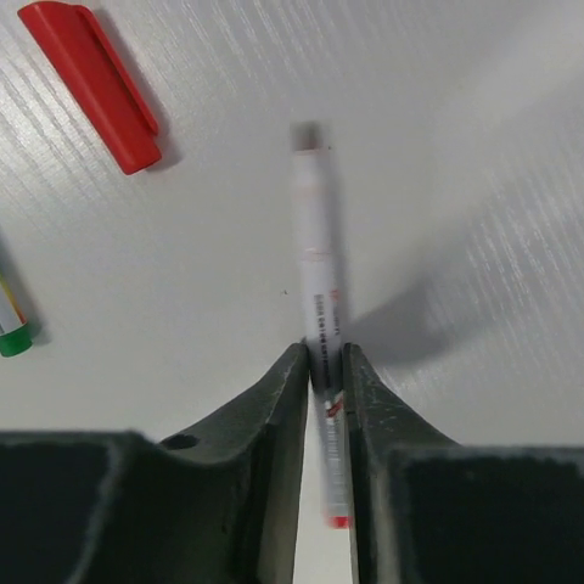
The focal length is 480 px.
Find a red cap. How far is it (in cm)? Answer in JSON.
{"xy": [90, 82], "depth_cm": 11.3}
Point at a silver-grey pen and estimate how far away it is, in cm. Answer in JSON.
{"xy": [318, 256], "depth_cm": 13.5}
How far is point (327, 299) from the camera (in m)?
0.139
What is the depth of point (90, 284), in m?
0.142
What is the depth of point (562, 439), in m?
0.161
